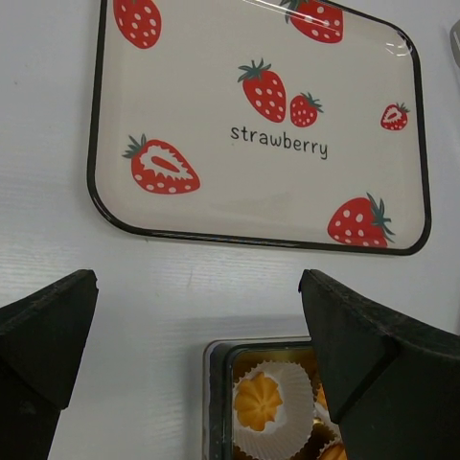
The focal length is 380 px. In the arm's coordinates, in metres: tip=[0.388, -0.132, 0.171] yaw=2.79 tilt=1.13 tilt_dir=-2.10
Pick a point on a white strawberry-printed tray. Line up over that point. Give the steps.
White strawberry-printed tray: at (255, 122)
Going straight down, the gripper lands at: (133, 295)
Gap right in the image ≈ 0.106 m
Gap up in the image ≈ 0.162 m
Image right, in the arm's axes = (cos(yaw), sin(yaw)) = (cos(2.79), sin(2.79)) = (-0.939, 0.344)
Image up, in the arm's axes = (-sin(yaw), cos(yaw)) = (-0.344, -0.939)
Move = gap right × image right + gap up × image up = 0.106 × (-0.939, 0.344) + 0.162 × (-0.344, -0.939) = (-0.155, -0.116) m
New position = tip + move = (0.388, -0.132) + (-0.155, -0.116) = (0.233, -0.248) m
Length of the move = √((-0.155)² + (-0.116)²) = 0.194 m
Lined up before the move (within 0.02 m)? 0.194 ≥ 0.02, so no
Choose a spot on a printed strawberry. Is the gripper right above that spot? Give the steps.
Printed strawberry: at (264, 88)
Going straight down, the gripper lands at: (133, 295)
Gap right in the image ≈ 0.116 m
Gap up in the image ≈ 0.199 m
Image right, in the arm's axes = (cos(yaw), sin(yaw)) = (cos(2.79), sin(2.79)) = (-0.939, 0.344)
Image up, in the arm's axes = (-sin(yaw), cos(yaw)) = (-0.344, -0.939)
Move = gap right × image right + gap up × image up = 0.116 × (-0.939, 0.344) + 0.199 × (-0.344, -0.939) = (-0.177, -0.147) m
New position = tip + move = (0.388, -0.132) + (-0.177, -0.147) = (0.211, -0.279) m
Length of the move = √((-0.177)² + (-0.147)²) = 0.230 m
Lined up (within 0.02 m)? 0.230 ≥ 0.02, so no
